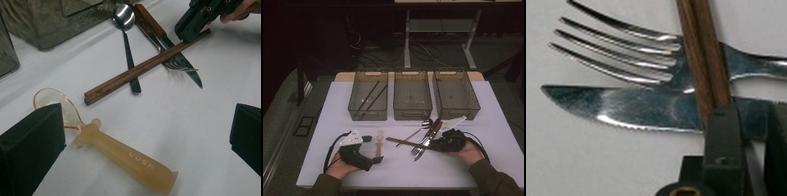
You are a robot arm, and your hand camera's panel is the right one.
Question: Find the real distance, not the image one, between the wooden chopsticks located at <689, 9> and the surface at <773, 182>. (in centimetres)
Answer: 7.9 cm

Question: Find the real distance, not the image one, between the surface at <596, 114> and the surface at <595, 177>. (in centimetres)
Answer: 2.2 cm

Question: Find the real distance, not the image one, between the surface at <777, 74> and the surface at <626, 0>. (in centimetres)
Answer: 7.2 cm

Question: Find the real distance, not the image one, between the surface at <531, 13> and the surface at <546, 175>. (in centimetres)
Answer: 7.5 cm

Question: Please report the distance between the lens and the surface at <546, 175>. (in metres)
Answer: 0.135 m

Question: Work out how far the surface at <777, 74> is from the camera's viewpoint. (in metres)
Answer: 0.122 m

